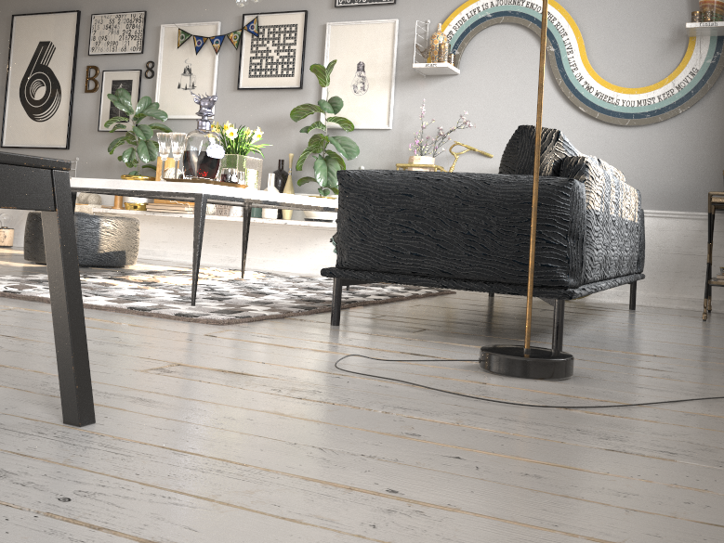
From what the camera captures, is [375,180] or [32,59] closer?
[375,180]

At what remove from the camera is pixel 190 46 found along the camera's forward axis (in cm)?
657

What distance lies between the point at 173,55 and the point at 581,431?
5.77 m

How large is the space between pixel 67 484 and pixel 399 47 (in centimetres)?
509

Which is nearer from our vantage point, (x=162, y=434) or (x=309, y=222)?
(x=162, y=434)

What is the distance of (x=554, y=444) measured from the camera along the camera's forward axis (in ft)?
5.06

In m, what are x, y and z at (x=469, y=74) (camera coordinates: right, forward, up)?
(0.75, 5.61, 1.37)

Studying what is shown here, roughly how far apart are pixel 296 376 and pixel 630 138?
3812 mm

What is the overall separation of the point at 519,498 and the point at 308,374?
3.08ft

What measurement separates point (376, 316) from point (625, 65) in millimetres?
2756

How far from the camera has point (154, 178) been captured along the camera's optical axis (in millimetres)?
6511

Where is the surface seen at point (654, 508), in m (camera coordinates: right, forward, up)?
(0.42, 1.22, -0.34)

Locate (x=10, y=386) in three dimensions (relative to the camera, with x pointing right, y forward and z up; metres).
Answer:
(-0.72, 1.72, -0.23)

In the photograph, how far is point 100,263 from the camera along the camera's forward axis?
5.28m

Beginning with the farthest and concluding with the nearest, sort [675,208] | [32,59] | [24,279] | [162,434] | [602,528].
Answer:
[32,59], [675,208], [24,279], [162,434], [602,528]

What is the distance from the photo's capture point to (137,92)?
268 inches

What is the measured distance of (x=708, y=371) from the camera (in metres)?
2.56

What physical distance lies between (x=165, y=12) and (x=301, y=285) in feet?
10.6

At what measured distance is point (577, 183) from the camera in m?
2.73

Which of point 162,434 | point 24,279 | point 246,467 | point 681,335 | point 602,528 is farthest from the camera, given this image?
point 24,279

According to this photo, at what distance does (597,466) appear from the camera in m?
1.41

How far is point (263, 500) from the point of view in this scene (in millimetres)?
1138
